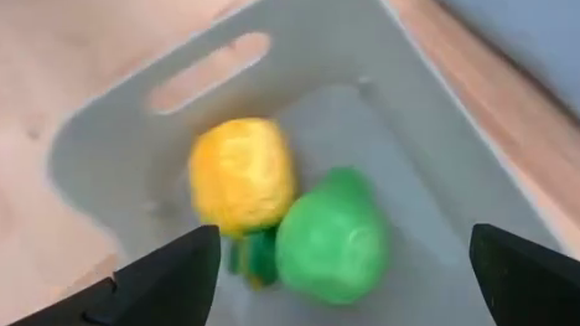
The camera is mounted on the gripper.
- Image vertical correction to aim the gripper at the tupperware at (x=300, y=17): Up
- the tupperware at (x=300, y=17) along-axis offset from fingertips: 7.2 centimeters
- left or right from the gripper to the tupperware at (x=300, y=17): Left
